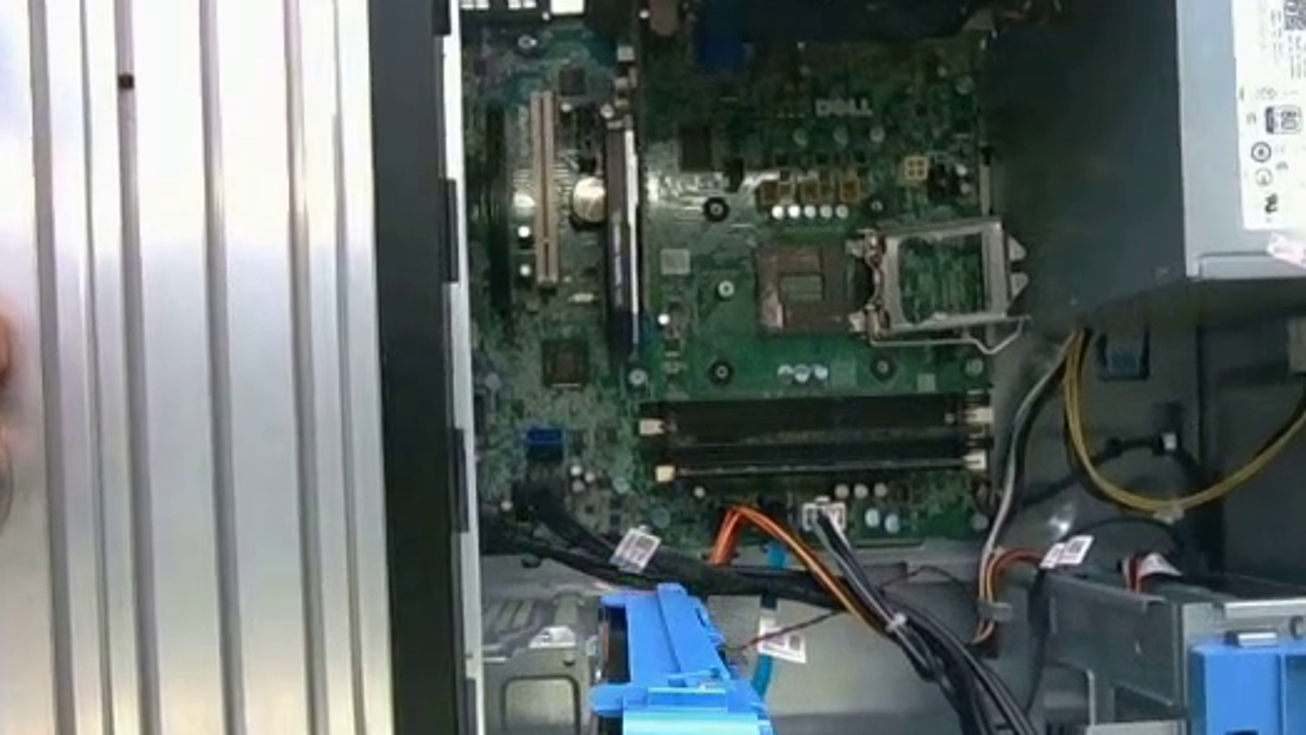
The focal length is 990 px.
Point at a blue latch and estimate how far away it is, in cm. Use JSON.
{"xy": [694, 718], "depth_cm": 12.7}
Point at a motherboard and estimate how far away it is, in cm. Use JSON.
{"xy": [743, 275], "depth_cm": 45.6}
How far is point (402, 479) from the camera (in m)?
0.29
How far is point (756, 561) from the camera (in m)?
0.42
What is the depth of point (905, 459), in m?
0.45
